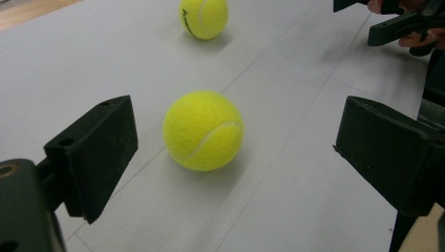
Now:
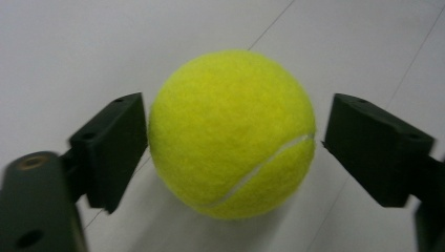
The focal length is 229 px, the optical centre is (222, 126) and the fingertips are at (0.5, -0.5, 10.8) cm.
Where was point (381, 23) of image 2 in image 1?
[294, 83]
